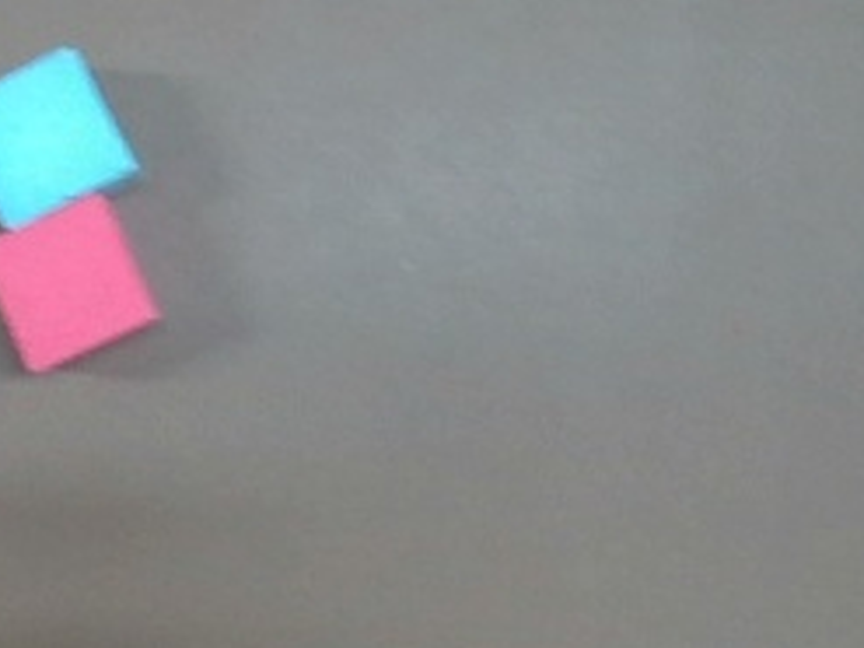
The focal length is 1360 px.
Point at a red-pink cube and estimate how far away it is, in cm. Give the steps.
Location: (64, 274)
Opposite edges: (1, 311), (130, 256)
Apparent size = sqrt((130 - 1)**2 + (311 - 256)**2) = 140 px
Actual size ~ 6.0 cm
Distance from the camera = focal length * actual size / apparent size = 1360 * 6.0 / 140 = 58.3 cm
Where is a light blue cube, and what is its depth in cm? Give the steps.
Location: (40, 134)
Opposite edges: (7, 74), (71, 202)
Apparent size = sqrt((71 - 7)**2 + (202 - 74)**2) = 143 px
Actual size ~ 6.1 cm
Distance from the camera = focal length * actual size / apparent size = 1360 * 6.1 / 143 = 58.0 cm
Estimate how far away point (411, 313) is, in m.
0.636
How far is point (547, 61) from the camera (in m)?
0.629
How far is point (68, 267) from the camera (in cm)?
57.8
